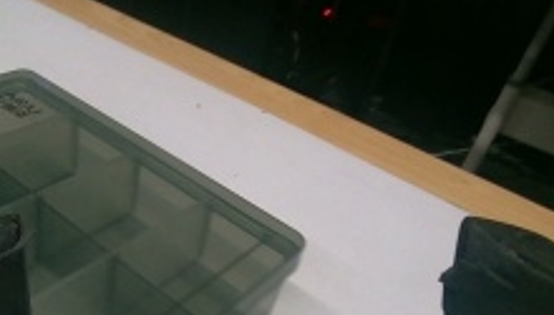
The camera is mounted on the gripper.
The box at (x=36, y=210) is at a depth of 22.7 cm.
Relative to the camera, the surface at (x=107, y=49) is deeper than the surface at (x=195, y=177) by 21.7 cm.
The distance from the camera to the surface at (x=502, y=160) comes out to 198.3 cm.
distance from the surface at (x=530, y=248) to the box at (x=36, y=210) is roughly 20.1 cm
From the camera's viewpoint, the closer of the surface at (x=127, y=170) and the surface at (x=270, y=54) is the surface at (x=127, y=170).
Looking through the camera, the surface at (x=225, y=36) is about 157.5 cm away.
